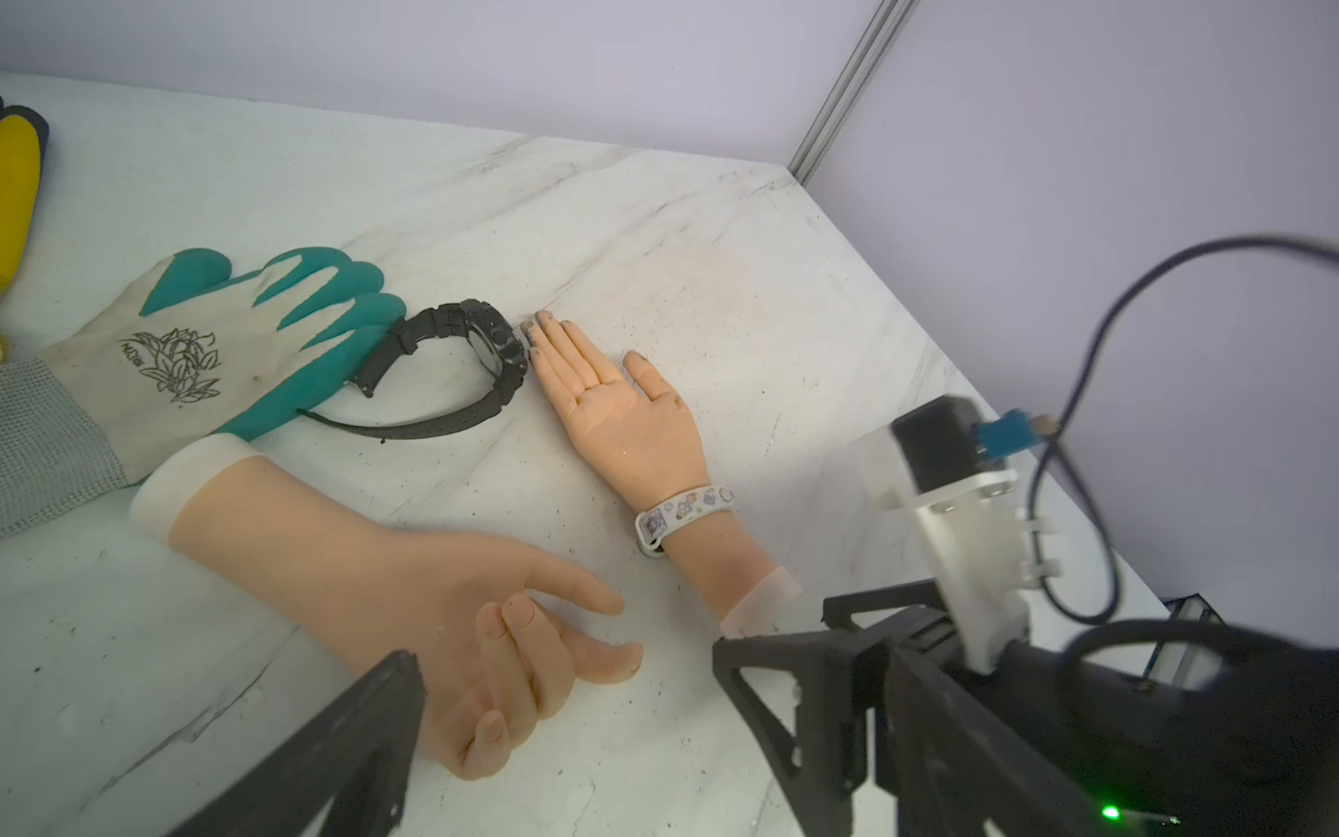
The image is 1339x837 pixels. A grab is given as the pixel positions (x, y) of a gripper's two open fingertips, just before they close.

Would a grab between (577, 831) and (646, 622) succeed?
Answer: No

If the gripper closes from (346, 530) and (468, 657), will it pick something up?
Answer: No

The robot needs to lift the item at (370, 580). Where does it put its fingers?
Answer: [[361, 705], [486, 527]]

